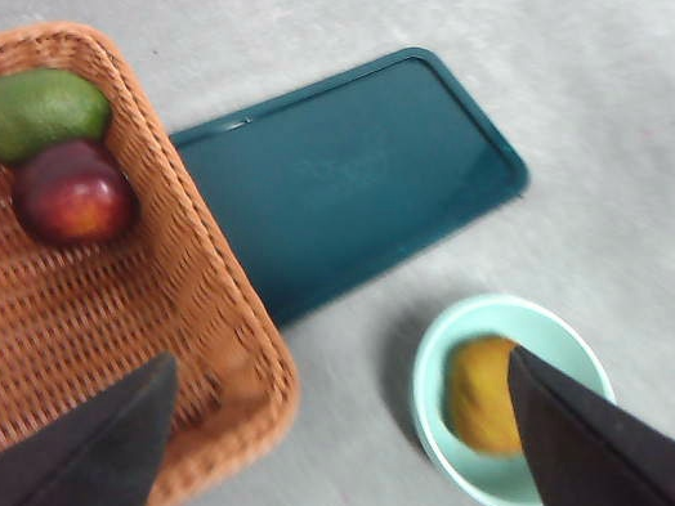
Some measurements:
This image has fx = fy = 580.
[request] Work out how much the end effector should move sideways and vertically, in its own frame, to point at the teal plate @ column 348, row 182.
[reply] You'd move 0.1 in right and 2.0 in down.
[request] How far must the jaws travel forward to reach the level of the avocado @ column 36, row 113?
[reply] About 9.3 in, forward only.
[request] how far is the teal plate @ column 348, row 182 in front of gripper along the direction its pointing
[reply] 12.3 in forward.
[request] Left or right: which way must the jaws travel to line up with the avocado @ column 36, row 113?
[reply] Left.
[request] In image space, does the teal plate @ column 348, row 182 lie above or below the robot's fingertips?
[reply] The teal plate @ column 348, row 182 appears above the robot's fingertips in the shot.
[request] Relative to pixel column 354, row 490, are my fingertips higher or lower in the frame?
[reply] The fingertips are higher in the frame.
